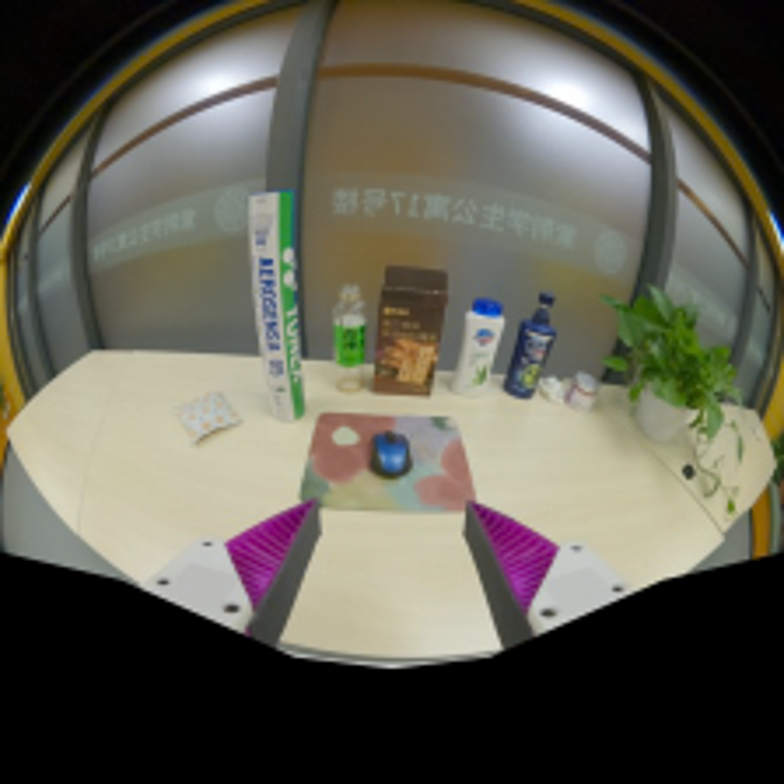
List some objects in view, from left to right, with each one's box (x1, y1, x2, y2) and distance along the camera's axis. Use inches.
1. small white object: [140, 539, 252, 634]; 2.7 in
2. patterned tissue packet: [175, 392, 242, 444]; 19.1 in
3. long white green box: [248, 192, 304, 420]; 12.9 in
4. floral mouse pad: [301, 413, 476, 511]; 17.5 in
5. clear bottle with green label: [332, 284, 368, 392]; 20.9 in
6. small white object: [332, 427, 360, 448]; 20.4 in
7. blue computer mouse: [371, 430, 413, 480]; 17.4 in
8. brown box: [374, 266, 448, 396]; 20.1 in
9. white bottle with blue cap: [452, 298, 504, 396]; 21.6 in
10. dark blue pump bottle: [504, 290, 556, 399]; 21.9 in
11. small white object: [528, 542, 630, 634]; 2.7 in
12. small white object: [539, 378, 564, 402]; 25.3 in
13. small white object: [564, 371, 598, 410]; 23.3 in

